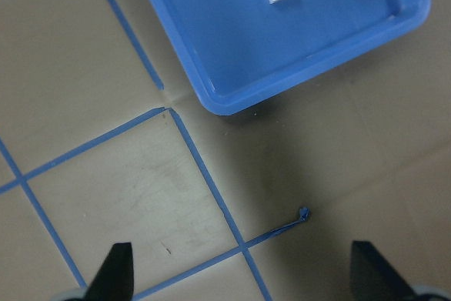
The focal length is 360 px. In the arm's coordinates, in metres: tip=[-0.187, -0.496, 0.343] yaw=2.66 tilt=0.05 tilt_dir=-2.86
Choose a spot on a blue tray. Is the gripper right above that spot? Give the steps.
Blue tray: at (245, 48)
Going straight down, the gripper lands at: (217, 138)
Offset right in the picture ≈ 0.042 m
Offset up in the picture ≈ 0.126 m
Picture right, in the arm's axes = (cos(yaw), sin(yaw)) = (cos(2.66), sin(2.66)) = (-0.886, 0.463)
Picture up, in the arm's axes = (-sin(yaw), cos(yaw)) = (-0.463, -0.886)
Move = offset right * picture right + offset up * picture up = 0.042 * (-0.886, 0.463) + 0.126 * (-0.463, -0.886) = (-0.096, -0.092) m
Target = tip + move = (-0.187, -0.496) + (-0.096, -0.092) = (-0.283, -0.588) m
Length of the move = sqrt((-0.096)^2 + (-0.092)^2) = 0.133 m
Lined up (within 0.02 m)? 0.133 >= 0.02, so no
